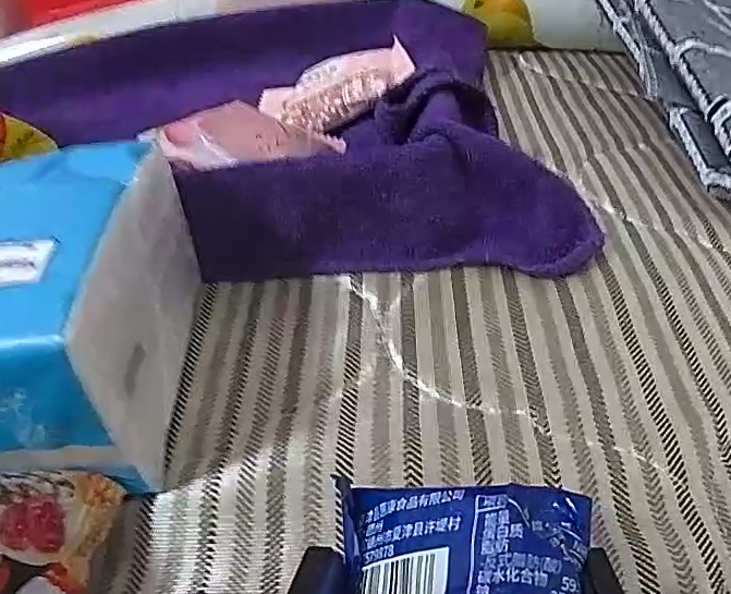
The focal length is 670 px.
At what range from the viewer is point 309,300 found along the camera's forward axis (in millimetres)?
206

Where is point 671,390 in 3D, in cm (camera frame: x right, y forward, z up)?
(8.2, 16.5, -2.4)

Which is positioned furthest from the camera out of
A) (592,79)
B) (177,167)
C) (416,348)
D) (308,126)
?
(592,79)

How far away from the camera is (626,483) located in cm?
14.3

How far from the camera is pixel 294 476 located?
153 millimetres

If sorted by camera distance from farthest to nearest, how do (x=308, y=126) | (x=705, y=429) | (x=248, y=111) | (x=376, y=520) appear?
1. (x=308, y=126)
2. (x=248, y=111)
3. (x=705, y=429)
4. (x=376, y=520)

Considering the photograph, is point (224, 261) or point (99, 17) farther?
point (99, 17)

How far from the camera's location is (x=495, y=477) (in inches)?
5.78

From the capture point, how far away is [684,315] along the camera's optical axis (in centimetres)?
18.7

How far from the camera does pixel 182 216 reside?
0.198 metres

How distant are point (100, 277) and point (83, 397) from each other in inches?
1.02

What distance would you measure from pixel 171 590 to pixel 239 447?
4.1cm

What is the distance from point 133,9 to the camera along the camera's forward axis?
1.215 ft

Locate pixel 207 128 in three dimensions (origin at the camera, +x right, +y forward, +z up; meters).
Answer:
(-0.055, 0.222, 0.059)

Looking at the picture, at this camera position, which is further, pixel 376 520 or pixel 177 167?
pixel 177 167

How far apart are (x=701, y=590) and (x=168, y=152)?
206 millimetres

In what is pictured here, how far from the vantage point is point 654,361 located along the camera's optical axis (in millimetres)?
174

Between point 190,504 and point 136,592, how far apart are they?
1.00 inches

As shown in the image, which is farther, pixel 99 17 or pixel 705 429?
pixel 99 17

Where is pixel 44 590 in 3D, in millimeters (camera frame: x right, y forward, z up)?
(-65, 112, -54)

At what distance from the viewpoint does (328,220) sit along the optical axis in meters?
0.204

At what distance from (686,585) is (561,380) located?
0.214 feet
